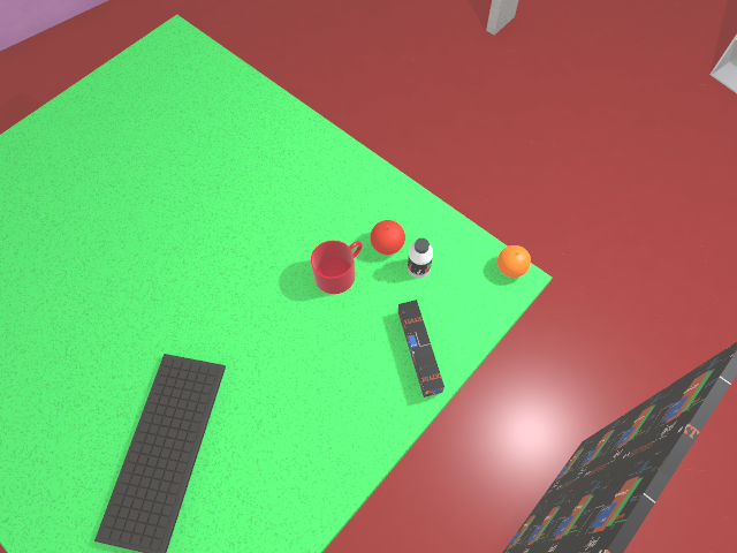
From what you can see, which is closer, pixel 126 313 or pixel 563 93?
pixel 126 313

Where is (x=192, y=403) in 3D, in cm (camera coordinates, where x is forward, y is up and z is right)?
(115.3, -24.9, -34.4)

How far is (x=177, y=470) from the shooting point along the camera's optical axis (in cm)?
109.7

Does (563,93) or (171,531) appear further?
(563,93)

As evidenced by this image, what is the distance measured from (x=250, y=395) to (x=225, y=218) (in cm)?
42.9

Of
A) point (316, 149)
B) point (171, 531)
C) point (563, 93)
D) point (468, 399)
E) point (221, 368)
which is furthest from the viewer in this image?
point (563, 93)

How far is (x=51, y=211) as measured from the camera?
138.2 centimetres

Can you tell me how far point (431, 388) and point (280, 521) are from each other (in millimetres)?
368

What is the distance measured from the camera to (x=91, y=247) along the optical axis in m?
1.336

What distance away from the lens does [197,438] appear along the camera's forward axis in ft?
3.694

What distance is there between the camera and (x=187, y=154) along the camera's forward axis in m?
1.450

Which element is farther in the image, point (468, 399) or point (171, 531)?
point (468, 399)

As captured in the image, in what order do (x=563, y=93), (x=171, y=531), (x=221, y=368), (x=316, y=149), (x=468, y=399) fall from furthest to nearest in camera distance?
(x=563, y=93)
(x=468, y=399)
(x=316, y=149)
(x=221, y=368)
(x=171, y=531)

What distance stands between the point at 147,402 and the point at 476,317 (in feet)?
2.251

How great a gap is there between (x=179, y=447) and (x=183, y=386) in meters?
0.120

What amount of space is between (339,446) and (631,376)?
1211 mm

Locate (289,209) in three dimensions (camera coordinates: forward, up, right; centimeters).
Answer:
(137.4, 15.7, -18.4)

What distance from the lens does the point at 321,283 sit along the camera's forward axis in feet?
4.085

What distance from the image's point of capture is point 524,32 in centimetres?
263.7

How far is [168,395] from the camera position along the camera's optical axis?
3.813 feet

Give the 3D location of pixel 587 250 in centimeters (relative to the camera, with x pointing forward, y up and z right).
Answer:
(213.4, 9.4, 79.5)

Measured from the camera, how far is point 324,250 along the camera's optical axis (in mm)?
1270

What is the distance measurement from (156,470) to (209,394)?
166 millimetres
